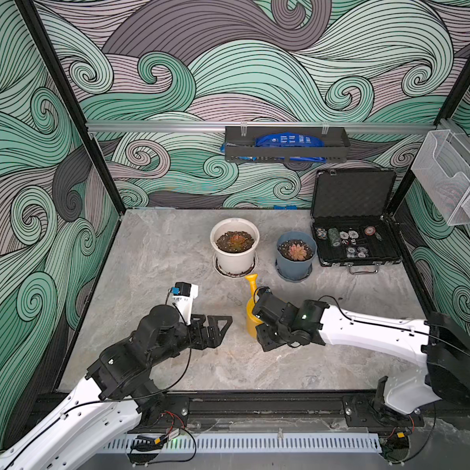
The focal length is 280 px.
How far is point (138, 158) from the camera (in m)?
1.085
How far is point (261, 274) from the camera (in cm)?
102.1
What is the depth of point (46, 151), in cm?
80.0
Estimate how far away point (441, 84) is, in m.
0.879
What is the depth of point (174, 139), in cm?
103.6
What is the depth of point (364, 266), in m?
1.051
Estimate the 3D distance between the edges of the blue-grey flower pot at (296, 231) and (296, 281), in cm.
17.5
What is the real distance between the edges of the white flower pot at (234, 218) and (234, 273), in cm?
19.5
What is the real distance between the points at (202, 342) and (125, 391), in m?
0.169
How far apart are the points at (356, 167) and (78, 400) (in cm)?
109.5
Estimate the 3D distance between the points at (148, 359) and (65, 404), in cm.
13.7
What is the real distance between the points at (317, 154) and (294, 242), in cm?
30.6
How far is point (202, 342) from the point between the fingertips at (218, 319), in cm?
10.9
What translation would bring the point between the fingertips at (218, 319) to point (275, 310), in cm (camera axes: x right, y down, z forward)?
13.2, -5.1, -10.7
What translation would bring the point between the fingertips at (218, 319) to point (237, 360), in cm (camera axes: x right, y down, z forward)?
4.3, 15.9, 12.2
